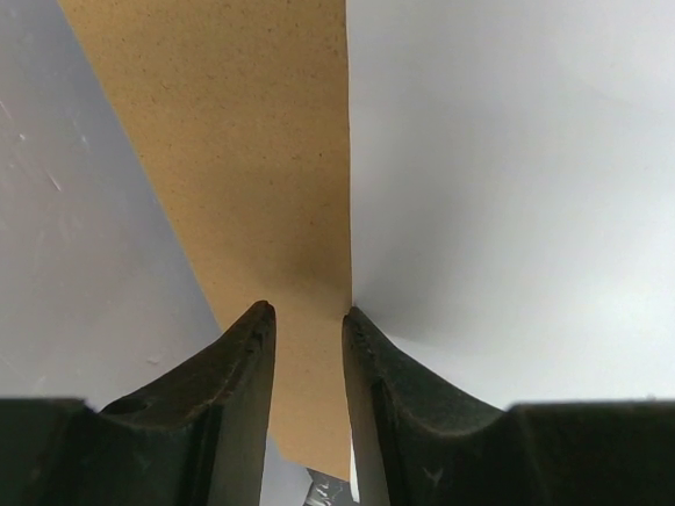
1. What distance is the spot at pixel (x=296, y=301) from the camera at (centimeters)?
Depth: 15.3 centimeters.
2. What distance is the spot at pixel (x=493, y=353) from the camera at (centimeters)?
Depth: 13.6 centimeters.
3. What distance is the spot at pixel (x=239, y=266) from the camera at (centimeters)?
Depth: 15.2 centimeters.
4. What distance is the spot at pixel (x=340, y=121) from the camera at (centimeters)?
Depth: 10.4 centimeters.
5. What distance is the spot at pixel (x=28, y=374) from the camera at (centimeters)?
Depth: 13.5 centimeters.
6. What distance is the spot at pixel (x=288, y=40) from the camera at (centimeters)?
Depth: 9.5 centimeters.
